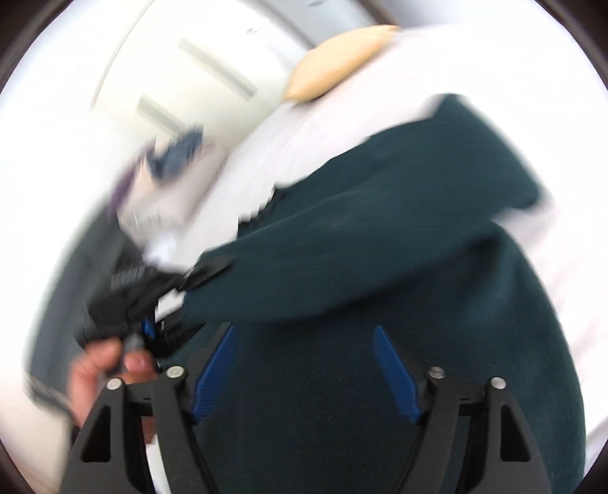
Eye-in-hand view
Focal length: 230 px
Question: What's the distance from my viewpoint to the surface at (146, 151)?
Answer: That's 103.8 cm.

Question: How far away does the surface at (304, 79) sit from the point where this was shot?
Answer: 50.0 cm.

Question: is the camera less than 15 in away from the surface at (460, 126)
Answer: yes

